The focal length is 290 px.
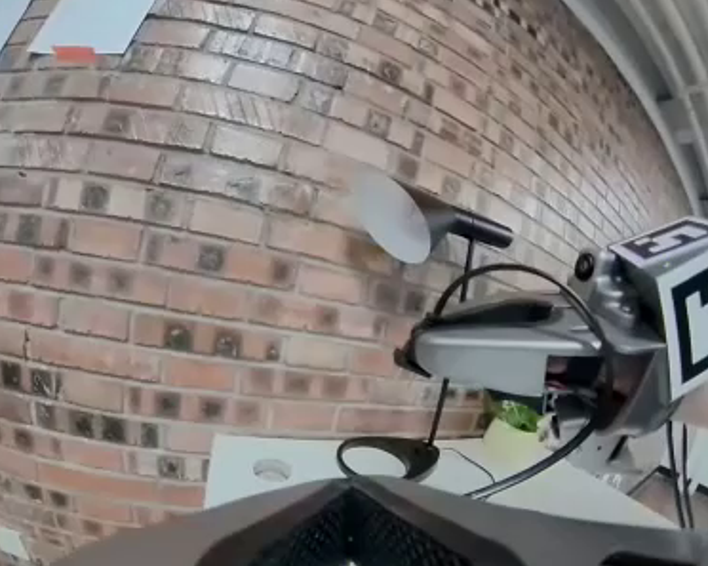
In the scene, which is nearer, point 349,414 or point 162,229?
point 162,229

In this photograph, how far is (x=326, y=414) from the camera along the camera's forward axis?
0.479 m

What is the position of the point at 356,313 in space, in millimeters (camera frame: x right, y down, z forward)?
(5, 52, 495)

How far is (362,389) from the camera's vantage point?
0.504m

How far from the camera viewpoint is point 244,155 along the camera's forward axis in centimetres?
42.2

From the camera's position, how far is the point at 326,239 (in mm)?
473

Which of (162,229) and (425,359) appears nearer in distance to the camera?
(425,359)

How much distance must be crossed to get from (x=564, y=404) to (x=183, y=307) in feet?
1.516

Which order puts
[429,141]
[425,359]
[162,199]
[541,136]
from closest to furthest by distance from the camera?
[425,359]
[162,199]
[429,141]
[541,136]

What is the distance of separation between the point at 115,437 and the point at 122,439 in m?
0.014

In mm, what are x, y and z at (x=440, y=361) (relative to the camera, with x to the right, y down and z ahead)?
(48, 42, 152)

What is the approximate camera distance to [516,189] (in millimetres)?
633

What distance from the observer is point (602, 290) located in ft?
0.462

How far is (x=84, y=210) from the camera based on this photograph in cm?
33.6

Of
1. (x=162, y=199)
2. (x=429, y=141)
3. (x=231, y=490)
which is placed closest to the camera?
(x=231, y=490)

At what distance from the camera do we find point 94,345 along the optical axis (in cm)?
34.0

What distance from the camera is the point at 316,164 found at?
464 millimetres

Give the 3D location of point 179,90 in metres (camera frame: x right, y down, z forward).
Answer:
(-0.264, -0.314, 0.381)

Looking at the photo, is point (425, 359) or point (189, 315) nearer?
point (425, 359)

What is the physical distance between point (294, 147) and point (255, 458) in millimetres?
494

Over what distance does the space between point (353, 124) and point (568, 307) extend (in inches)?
17.93

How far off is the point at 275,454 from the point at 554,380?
0.415m

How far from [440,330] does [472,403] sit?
560 millimetres
